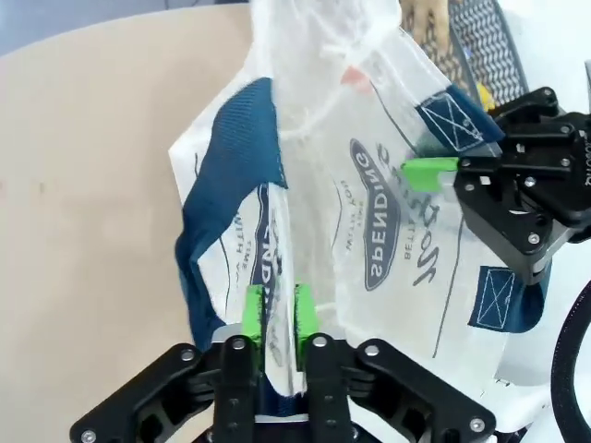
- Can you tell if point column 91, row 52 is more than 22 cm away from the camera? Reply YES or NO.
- YES.
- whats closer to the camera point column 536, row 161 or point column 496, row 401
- Point column 536, row 161.
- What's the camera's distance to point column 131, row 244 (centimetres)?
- 34.2 cm.
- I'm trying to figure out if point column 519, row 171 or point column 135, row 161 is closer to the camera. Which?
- Point column 519, row 171.
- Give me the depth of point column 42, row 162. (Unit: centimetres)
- 29.7 cm.
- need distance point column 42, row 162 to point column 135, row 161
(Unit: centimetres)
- 11.6 cm.
